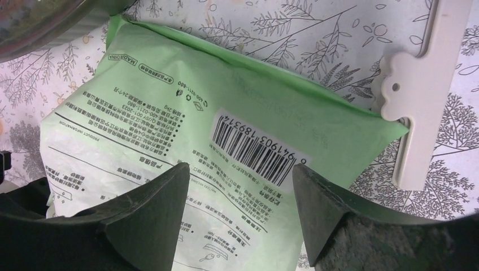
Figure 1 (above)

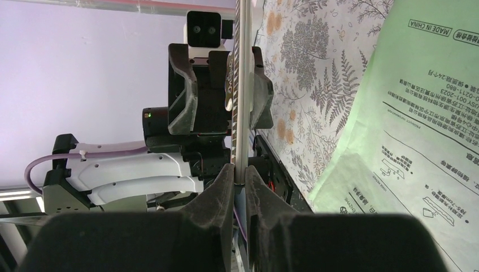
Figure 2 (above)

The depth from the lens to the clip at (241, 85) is 146 mm.
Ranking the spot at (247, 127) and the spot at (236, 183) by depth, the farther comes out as the spot at (247, 127).
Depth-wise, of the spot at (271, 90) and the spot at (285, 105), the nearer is the spot at (271, 90).
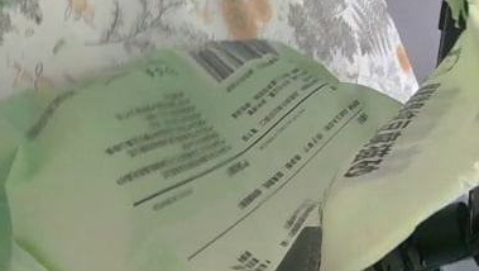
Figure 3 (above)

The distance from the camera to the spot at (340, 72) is 565 mm.
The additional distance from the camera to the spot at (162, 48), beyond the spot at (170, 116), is 90 mm.
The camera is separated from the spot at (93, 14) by 331 mm.
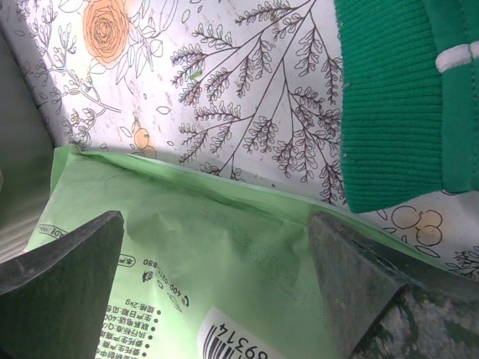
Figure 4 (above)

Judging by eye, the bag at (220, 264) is 145 mm from the camera.
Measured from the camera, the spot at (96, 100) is 212 mm away.
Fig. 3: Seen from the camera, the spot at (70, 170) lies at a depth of 237 mm.
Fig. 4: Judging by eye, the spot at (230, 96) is 163 mm from the camera.
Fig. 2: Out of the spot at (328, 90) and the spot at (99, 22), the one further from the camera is the spot at (99, 22).
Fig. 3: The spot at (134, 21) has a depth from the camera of 355 mm.
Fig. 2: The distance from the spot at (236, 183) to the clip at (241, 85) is 64 mm.
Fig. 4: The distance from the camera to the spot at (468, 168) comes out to 87 mm.
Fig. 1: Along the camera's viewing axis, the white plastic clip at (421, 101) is 171 mm out.
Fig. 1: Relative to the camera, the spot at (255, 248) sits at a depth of 185 mm.
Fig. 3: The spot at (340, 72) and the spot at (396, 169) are 461 mm apart.
